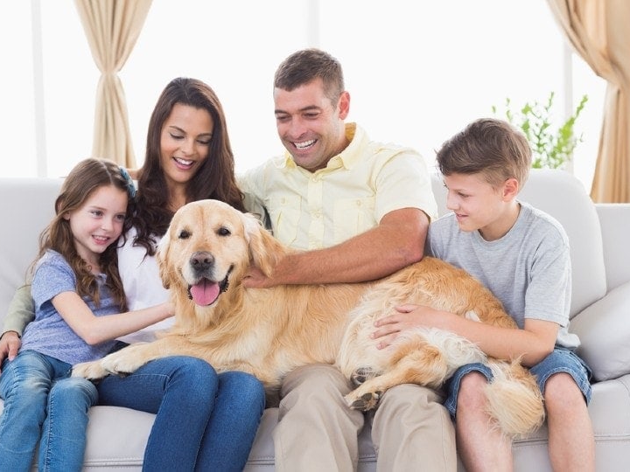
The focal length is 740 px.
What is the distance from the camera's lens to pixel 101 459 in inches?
71.6

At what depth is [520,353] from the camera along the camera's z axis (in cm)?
194

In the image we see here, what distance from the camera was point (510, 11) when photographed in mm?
5377

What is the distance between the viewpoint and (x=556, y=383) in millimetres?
1854

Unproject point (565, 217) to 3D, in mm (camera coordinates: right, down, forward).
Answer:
(890, -67, 2636)

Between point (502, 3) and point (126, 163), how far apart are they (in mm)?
2914

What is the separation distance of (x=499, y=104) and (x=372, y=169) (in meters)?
3.22

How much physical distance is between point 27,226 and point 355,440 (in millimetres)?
1424

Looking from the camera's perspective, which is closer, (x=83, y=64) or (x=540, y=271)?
(x=540, y=271)

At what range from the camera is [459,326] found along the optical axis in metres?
1.97

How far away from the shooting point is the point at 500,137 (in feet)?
6.63

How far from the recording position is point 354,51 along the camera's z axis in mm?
5281

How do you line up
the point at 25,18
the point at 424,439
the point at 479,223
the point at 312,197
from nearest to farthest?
the point at 424,439, the point at 479,223, the point at 312,197, the point at 25,18

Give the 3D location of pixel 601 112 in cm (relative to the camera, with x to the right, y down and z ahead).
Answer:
(204, -88, 529)

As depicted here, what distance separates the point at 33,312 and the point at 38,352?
0.83ft

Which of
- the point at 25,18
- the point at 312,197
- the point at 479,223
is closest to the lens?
the point at 479,223

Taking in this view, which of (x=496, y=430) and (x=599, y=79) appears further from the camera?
(x=599, y=79)

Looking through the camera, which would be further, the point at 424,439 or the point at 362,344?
the point at 362,344

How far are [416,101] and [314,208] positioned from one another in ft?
10.1

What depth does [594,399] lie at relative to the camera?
193 centimetres

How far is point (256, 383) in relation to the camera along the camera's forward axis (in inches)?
75.1

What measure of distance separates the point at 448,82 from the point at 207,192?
3.26 m

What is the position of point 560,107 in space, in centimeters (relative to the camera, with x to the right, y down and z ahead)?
(178, -94, 539)
